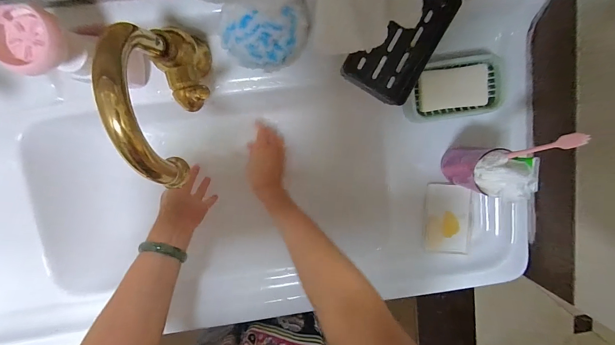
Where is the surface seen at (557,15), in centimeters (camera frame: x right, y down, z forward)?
(34.2, -21.5, 39.4)

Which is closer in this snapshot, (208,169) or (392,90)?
(392,90)

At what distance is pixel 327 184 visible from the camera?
0.551 meters

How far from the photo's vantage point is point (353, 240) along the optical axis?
511 mm

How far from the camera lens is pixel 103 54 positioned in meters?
0.225

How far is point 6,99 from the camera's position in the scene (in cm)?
43.5

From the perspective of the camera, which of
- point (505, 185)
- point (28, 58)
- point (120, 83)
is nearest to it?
point (120, 83)

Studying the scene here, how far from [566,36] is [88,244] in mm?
804

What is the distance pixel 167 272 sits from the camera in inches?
15.24

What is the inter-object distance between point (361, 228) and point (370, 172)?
10.1cm

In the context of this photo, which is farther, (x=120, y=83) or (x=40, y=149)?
(x=40, y=149)

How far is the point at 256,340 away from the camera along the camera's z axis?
0.591 metres

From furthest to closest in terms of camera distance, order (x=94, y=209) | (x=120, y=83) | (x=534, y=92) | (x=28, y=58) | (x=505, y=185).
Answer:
1. (x=94, y=209)
2. (x=534, y=92)
3. (x=505, y=185)
4. (x=28, y=58)
5. (x=120, y=83)

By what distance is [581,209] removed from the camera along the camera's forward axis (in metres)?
0.395

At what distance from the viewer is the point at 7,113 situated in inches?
17.73

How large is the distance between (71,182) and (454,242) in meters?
0.660

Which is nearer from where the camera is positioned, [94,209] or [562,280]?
[562,280]

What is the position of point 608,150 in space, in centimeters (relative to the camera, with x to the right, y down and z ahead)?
(36.5, -2.7, 35.0)

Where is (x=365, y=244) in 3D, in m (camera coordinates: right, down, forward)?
(0.101, 0.124, 0.498)

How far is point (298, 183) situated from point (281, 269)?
6.47 inches

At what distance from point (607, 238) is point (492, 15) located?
32.8cm

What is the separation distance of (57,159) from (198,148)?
0.718 ft

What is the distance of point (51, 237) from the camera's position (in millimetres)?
470
